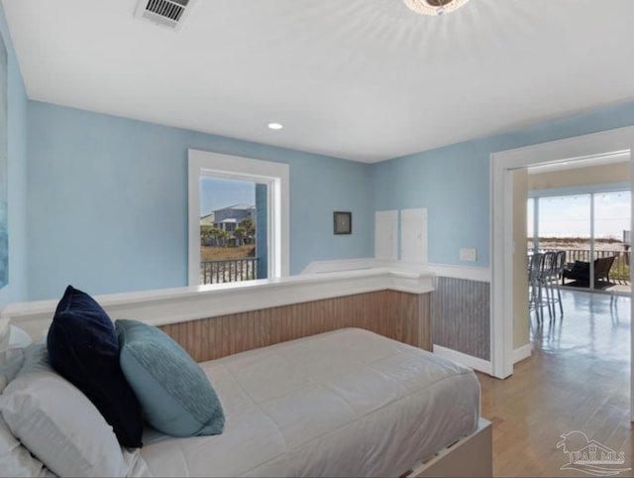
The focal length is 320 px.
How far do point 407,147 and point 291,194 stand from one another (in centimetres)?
138

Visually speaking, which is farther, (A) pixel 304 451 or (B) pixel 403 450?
(B) pixel 403 450

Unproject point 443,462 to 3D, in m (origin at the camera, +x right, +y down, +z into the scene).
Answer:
(0.50, 0.89, 1.27)

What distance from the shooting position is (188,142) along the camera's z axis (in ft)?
9.50

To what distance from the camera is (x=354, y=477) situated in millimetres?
1031

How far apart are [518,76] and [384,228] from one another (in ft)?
7.97

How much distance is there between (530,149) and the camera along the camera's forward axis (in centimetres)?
282

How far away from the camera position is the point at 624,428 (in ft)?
7.26

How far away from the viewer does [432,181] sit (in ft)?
11.9

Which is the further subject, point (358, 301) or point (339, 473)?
point (358, 301)

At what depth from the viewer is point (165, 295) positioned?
1550 mm

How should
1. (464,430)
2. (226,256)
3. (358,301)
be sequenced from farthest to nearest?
(226,256) > (358,301) > (464,430)

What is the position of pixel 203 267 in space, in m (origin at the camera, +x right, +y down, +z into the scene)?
(-1.10, 0.27, 3.10)

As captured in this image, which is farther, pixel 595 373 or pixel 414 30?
pixel 595 373

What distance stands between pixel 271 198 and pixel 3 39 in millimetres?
2418

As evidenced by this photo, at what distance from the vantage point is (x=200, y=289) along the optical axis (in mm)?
1682

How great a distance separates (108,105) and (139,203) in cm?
75

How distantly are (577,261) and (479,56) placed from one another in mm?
7390

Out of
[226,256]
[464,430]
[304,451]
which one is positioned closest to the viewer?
[304,451]

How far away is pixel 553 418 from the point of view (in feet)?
7.73

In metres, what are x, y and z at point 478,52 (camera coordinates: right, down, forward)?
(0.84, -0.97, 1.66)

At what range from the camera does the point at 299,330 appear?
1.99 meters

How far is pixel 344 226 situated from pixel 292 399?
3039 millimetres
